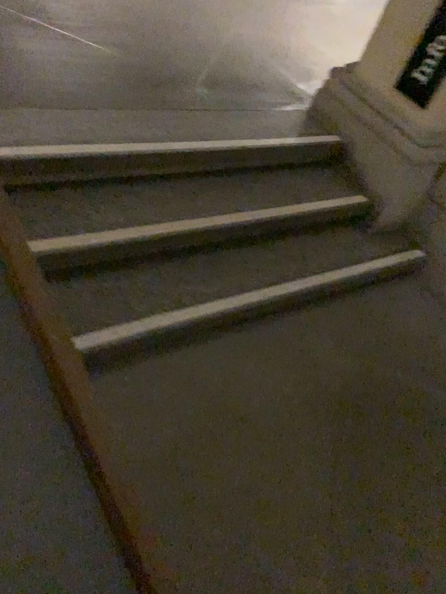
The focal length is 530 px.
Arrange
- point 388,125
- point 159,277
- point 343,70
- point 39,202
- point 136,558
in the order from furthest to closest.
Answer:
point 343,70, point 388,125, point 159,277, point 39,202, point 136,558

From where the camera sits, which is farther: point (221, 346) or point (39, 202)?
point (221, 346)

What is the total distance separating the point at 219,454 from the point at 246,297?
628 millimetres

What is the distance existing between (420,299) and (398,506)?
1.22 m

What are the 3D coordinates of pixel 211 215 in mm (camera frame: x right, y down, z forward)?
(-48, -336, 2154)

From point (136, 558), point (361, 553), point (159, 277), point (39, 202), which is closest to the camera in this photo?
point (136, 558)

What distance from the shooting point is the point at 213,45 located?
322cm

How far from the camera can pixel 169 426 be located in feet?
5.68

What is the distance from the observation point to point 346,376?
2.14 metres

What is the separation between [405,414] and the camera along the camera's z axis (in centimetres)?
210

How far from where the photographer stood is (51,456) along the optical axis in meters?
1.21

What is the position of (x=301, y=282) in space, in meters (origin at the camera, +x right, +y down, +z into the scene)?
(0.33, -0.06, 2.25)

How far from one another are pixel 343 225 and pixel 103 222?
1.28 metres

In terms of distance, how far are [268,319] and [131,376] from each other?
0.66m

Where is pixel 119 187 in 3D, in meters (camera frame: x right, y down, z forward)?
(-0.41, -0.43, 2.08)

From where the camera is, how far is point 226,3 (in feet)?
12.7

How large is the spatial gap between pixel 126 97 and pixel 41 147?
668mm

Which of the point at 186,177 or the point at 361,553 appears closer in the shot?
the point at 361,553

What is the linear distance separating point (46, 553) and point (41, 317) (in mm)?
559

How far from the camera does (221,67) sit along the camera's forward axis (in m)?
2.99

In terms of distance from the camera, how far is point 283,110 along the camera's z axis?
9.14 ft

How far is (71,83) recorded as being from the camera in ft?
7.54

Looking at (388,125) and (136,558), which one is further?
(388,125)
